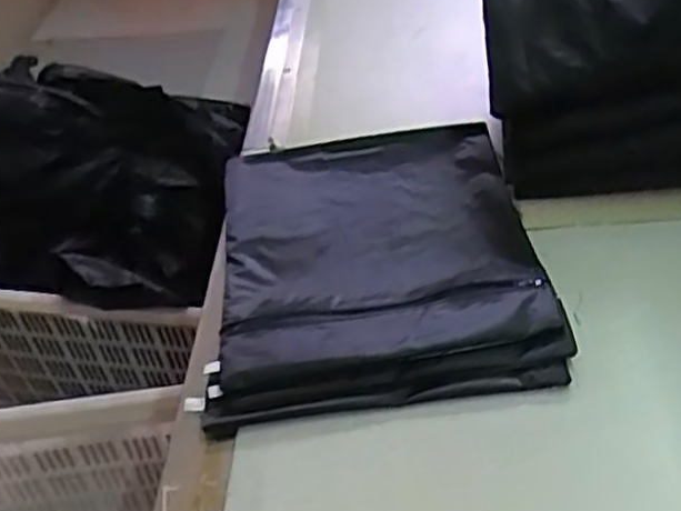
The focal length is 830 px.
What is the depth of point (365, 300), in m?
0.733
